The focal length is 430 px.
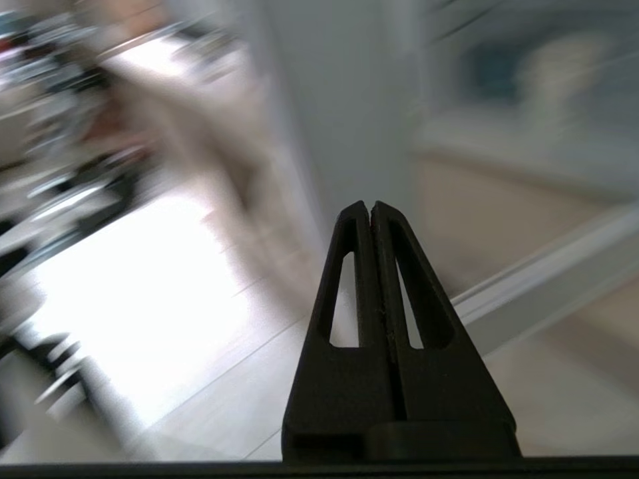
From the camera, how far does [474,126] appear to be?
2.161ft

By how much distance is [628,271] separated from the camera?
0.45 m

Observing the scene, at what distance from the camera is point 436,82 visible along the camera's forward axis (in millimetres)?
672

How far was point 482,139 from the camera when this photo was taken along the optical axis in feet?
2.09

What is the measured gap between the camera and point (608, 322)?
414mm

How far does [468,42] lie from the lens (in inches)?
25.64

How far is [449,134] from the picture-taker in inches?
26.50
